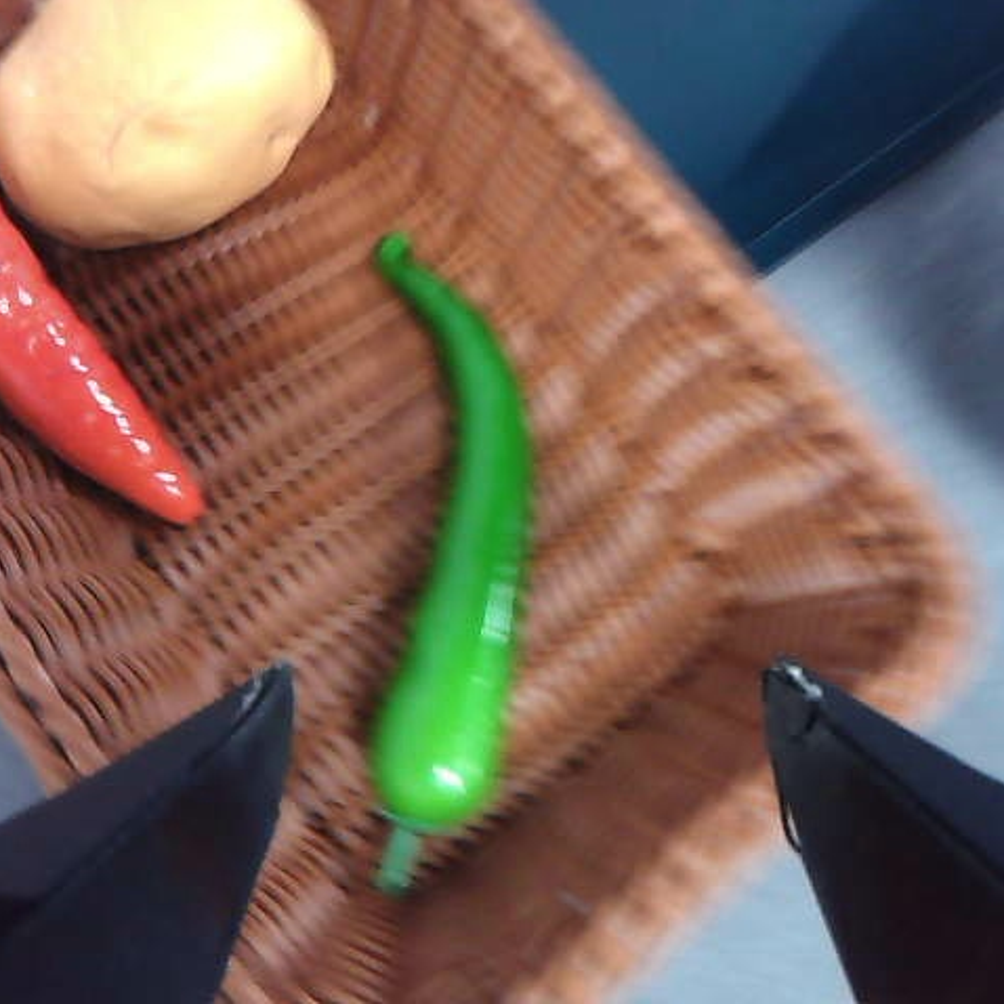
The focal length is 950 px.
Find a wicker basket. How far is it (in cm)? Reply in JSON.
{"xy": [685, 524], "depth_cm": 27.5}
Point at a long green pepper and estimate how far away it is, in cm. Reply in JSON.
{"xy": [465, 578], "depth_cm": 24.1}
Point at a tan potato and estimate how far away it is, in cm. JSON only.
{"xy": [150, 103], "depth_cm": 23.6}
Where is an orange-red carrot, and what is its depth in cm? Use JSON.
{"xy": [3, 290], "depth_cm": 23.2}
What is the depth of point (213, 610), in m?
0.261
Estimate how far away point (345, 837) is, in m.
0.251
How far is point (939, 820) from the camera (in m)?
0.087
